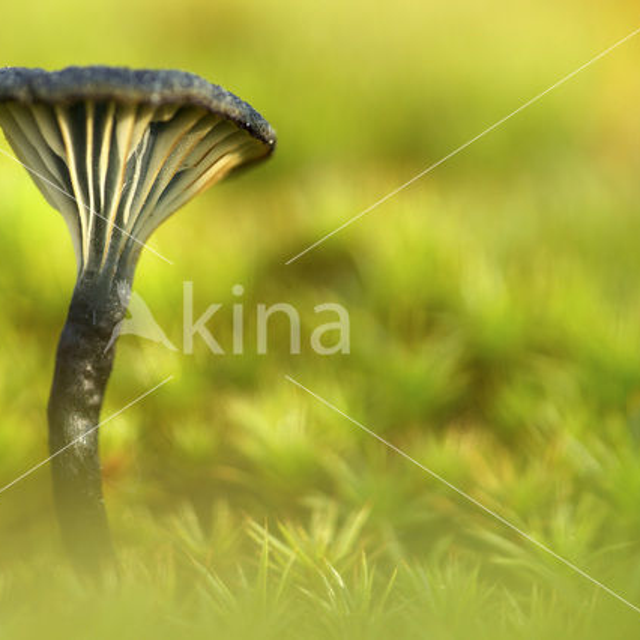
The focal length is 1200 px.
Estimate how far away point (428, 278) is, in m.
0.10
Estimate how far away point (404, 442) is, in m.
0.09
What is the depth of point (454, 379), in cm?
9.5
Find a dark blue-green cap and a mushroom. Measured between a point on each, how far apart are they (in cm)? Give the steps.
Dark blue-green cap: pixel (105, 90), depth ≈ 6.7 cm
Mushroom: pixel (110, 220), depth ≈ 7.6 cm
Offset across the image ≈ 0.7 cm
Depth offset = 7.6 − 6.7 = 0.9 cm
Total distance = √(offset across the image² + depth offset²) = √(0.7² + 0.9²) = 1.1 cm
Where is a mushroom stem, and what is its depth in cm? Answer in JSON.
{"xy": [83, 416], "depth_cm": 7.7}
